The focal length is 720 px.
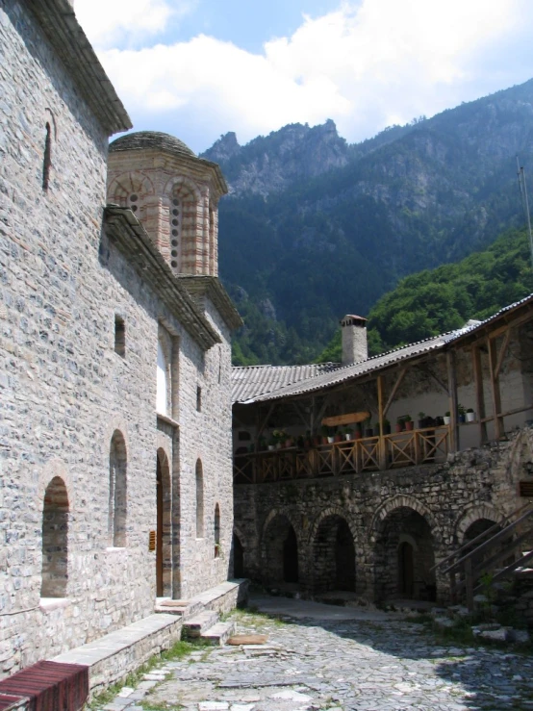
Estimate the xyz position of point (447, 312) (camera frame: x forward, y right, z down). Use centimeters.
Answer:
(4703, 1178, -281)

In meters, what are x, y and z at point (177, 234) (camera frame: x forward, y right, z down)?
(16.06, -1.97, -2.69)

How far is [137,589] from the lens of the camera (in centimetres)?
989

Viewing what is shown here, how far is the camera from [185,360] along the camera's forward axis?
1383cm

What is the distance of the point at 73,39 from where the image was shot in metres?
7.90

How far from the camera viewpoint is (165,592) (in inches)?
490

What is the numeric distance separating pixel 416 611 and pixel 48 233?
38.1 ft

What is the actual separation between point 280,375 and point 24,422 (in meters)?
19.3

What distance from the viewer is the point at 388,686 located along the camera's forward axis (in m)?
8.06

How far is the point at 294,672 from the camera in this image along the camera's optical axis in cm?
884

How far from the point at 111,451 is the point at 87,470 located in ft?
4.77

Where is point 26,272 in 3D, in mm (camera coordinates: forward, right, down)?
(6898, -2287, -788)

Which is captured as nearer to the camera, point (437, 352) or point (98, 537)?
point (98, 537)

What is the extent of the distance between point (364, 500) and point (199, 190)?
26.7ft

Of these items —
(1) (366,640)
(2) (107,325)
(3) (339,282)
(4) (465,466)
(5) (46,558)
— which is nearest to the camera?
(5) (46,558)

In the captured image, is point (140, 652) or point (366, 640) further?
point (366, 640)

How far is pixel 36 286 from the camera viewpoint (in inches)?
279

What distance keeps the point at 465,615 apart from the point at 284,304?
222ft

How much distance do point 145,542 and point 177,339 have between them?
416cm

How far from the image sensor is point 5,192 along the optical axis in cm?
654

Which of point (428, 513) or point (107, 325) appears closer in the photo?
point (107, 325)

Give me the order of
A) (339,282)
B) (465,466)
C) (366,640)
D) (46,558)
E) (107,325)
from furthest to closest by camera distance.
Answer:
(339,282) > (465,466) > (366,640) > (107,325) > (46,558)

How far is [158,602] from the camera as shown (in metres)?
11.7
